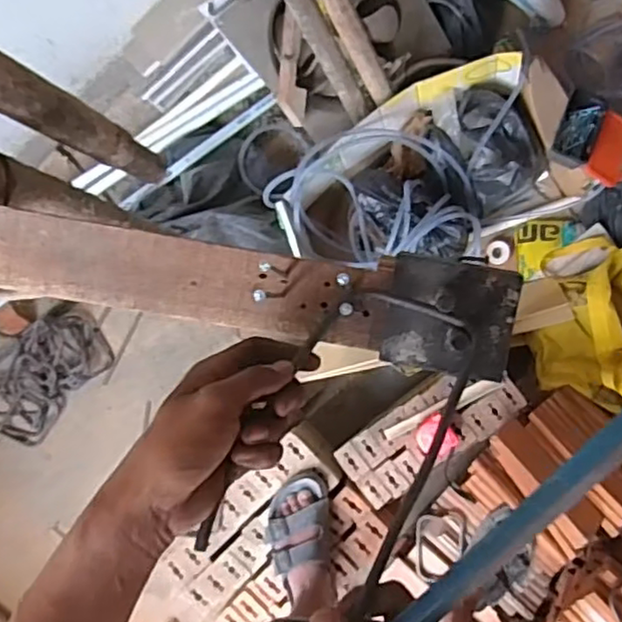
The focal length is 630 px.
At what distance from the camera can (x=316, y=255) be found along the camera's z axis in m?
1.271

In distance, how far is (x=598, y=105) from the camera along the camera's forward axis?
1148mm

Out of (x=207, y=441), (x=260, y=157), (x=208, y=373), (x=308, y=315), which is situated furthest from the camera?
(x=260, y=157)

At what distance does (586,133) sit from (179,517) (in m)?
1.083

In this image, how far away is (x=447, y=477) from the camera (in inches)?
45.35

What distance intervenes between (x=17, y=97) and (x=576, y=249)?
1072 millimetres

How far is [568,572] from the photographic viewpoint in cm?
114.8

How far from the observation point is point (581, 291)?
3.970 ft

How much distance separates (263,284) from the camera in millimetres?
474

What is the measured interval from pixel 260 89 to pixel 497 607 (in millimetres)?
1172

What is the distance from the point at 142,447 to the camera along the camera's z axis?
36.8cm

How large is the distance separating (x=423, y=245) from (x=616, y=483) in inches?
21.51

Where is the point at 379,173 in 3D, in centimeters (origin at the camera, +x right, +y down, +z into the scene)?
(13.7, -26.2, 119.9)

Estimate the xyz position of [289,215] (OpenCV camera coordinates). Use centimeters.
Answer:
(-2.9, -17.5, 118.5)

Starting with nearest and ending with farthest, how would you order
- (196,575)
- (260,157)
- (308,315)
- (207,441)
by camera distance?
(207,441), (308,315), (196,575), (260,157)

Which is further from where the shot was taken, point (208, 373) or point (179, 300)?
point (179, 300)

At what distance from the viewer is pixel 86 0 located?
1.260 metres

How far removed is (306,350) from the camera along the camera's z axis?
434 mm

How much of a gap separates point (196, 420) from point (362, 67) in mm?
907

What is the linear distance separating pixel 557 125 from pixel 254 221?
62.6cm

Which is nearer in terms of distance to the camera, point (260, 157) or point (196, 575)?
point (196, 575)

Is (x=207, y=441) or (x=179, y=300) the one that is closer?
(x=207, y=441)

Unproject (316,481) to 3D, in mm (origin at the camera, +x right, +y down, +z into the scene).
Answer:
(19, 305, 1149)
